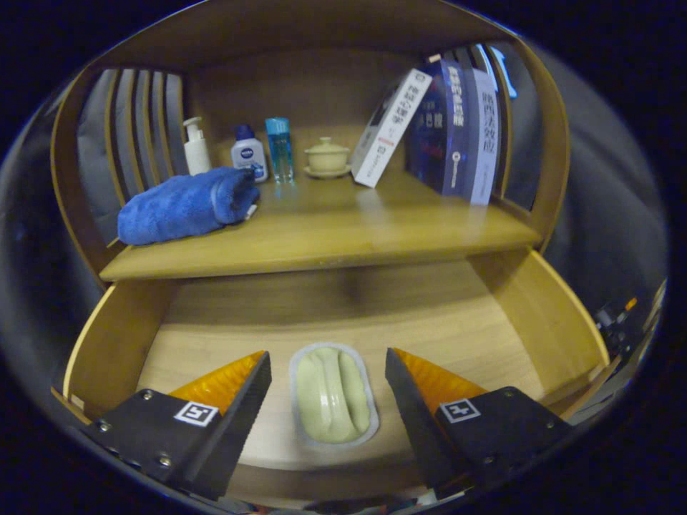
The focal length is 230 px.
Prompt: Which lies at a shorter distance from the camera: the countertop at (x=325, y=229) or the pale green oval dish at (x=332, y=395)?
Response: The pale green oval dish

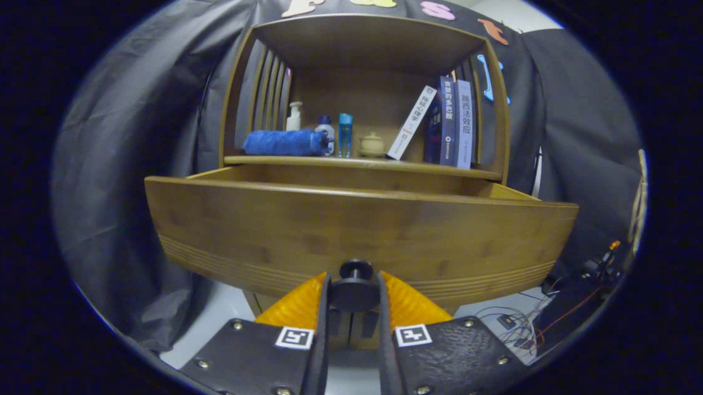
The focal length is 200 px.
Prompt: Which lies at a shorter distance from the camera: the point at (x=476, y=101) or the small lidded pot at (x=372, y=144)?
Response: The point at (x=476, y=101)

